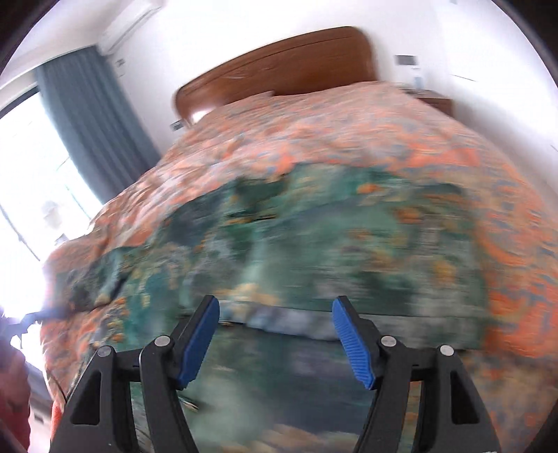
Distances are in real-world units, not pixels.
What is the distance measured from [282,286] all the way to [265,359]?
0.072 metres

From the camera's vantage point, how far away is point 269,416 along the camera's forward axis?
4.84 inches

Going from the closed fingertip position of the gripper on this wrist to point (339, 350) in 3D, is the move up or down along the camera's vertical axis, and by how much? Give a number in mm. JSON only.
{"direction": "down", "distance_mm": 51}

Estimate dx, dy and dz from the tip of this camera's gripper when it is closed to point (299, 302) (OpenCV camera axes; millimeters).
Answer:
(20, 19, 55)

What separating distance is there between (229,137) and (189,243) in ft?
2.716

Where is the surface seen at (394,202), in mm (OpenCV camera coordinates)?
(134, -43, 215)

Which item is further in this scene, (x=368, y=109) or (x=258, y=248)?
(x=368, y=109)

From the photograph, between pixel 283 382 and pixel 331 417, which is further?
pixel 283 382

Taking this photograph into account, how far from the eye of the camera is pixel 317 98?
3.463ft

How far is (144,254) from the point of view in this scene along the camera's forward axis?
34.3 centimetres

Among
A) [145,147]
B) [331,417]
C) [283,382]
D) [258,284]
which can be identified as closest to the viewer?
[331,417]

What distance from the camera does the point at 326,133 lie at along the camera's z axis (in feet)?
1.708

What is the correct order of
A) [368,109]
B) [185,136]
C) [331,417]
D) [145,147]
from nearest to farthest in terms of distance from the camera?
1. [331,417]
2. [368,109]
3. [185,136]
4. [145,147]

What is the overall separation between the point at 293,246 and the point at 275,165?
292 millimetres

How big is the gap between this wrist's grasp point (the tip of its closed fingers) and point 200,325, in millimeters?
56

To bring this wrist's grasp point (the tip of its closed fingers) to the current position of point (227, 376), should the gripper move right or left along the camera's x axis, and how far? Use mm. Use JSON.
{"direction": "left", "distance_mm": 45}

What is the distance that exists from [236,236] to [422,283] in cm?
23.5

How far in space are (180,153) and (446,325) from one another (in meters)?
1.477

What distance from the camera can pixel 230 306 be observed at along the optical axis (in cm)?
21.1

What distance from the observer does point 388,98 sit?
26.65 inches

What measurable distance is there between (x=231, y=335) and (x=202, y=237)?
17.2cm

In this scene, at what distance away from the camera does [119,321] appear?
237mm

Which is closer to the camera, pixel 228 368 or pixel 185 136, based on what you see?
pixel 228 368

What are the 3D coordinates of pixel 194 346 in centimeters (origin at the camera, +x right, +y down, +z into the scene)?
(-3.2, 4.2, 7.4)

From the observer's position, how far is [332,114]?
0.674m

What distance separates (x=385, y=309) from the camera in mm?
145

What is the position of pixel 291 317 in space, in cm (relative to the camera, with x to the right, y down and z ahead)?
(1.4, 6.6, 17.6)
